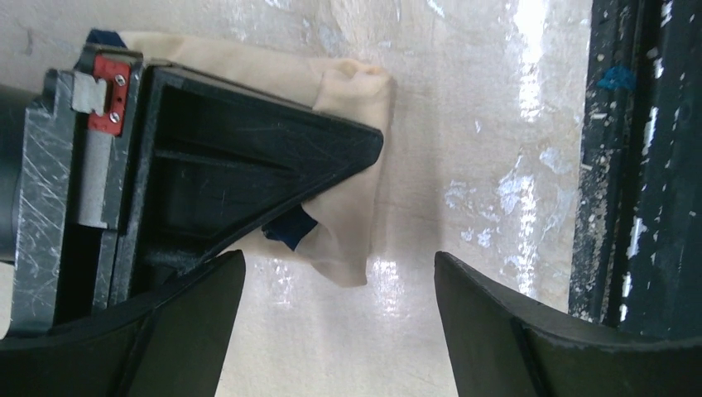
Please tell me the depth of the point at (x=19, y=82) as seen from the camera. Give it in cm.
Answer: 18.1 cm
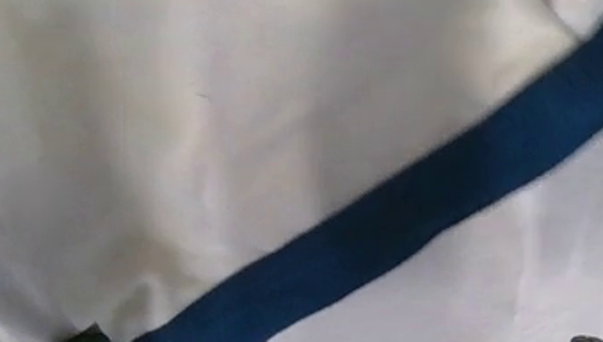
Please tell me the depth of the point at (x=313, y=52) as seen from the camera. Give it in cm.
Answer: 12.1 cm
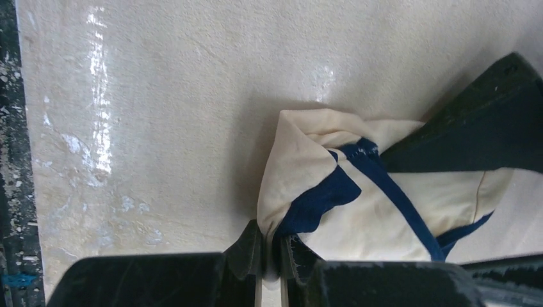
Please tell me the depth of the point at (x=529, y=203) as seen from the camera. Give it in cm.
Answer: 21.7 cm
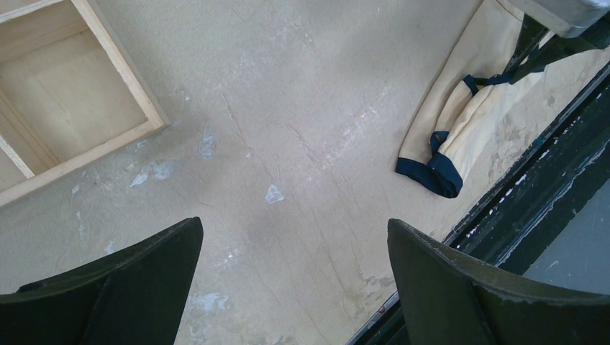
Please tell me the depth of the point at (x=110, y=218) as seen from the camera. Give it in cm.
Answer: 23.5 cm
